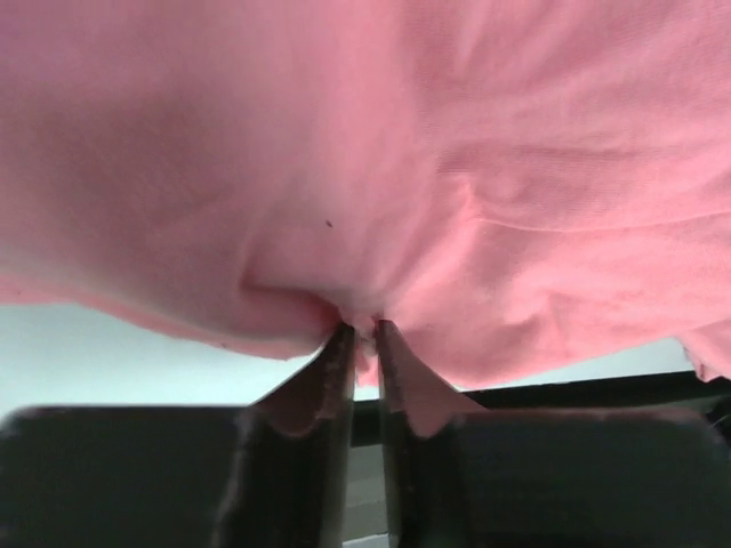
Please tell me the depth of the point at 385,204 as seen from the camera. Use cm. Tell me briefly.
Depth: 11.6 centimeters.

Which has the lower depth value, the point at 599,344 or the point at 85,244? Tell me briefly.
Pretty sure it's the point at 85,244.

does the point at 274,184 exceed 20 centimeters in distance from the camera
No

What depth would a depth sensor at the camera report for the point at 604,236, in cm? Tell me briefly.
Approximately 13.9 centimeters.

Check which of the point at 351,240 and the point at 221,444 is farther from the camera. Tell me briefly.
Probably the point at 351,240.

Please compute the straight-line distance between the point at 604,236 and the point at 599,344. Use cm. Tell me briefly.
They're about 5.5 centimeters apart.

